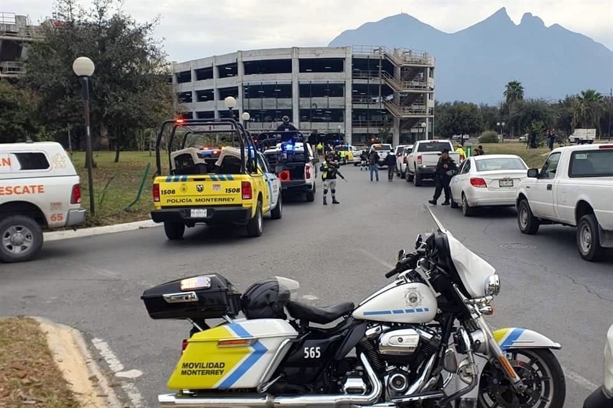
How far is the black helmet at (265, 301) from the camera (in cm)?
389.5
